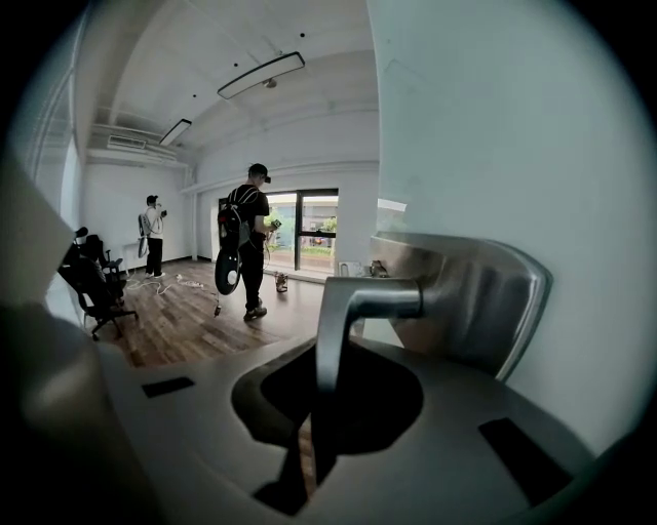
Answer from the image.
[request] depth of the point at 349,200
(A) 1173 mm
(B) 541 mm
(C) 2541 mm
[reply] (C) 2541 mm
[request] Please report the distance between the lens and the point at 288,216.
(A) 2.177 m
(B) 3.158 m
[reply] (B) 3.158 m
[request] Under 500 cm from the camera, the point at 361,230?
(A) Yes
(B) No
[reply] (A) Yes
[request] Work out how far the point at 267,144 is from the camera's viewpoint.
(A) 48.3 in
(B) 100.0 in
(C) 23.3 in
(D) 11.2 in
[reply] (B) 100.0 in
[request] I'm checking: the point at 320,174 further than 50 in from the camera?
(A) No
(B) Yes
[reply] (B) Yes
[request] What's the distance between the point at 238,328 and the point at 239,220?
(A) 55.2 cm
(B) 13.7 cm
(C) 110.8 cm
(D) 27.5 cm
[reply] (C) 110.8 cm
